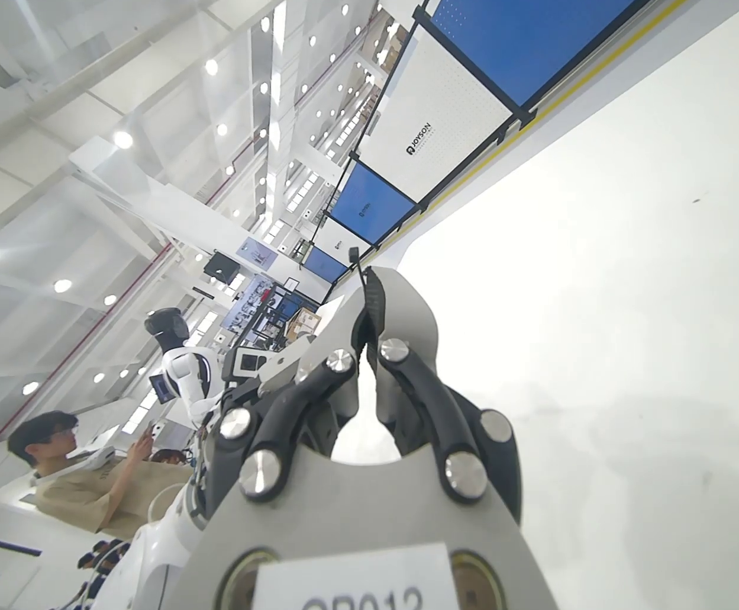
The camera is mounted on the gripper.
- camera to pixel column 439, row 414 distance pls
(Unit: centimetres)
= 6.8
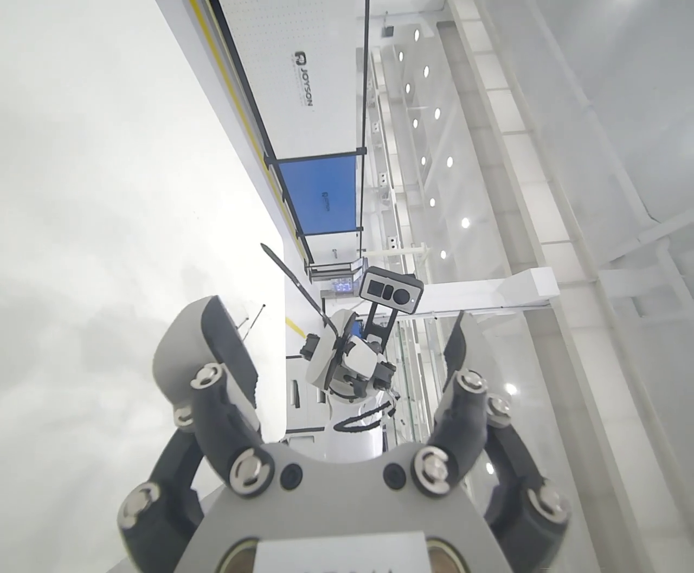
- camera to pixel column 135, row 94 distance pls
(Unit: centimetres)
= 25.0
